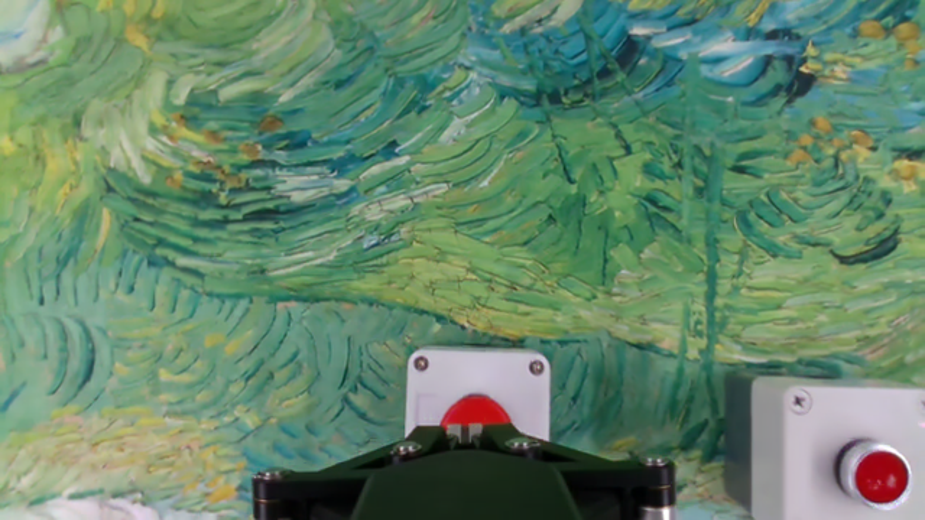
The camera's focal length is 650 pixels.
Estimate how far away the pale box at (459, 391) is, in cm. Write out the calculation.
Physical span ≈ 7.1 cm
Edges: (407, 391), (550, 393)
Apparent span = √((550 − 407)² + (393 − 391)²) = 143 px
Distance = focal length × physical span ÷ apparent span = 650 × 7.1 ÷ 143 = 32.3 cm
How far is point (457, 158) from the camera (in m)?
0.400
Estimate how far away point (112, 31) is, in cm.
40.9
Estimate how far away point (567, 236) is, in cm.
39.5
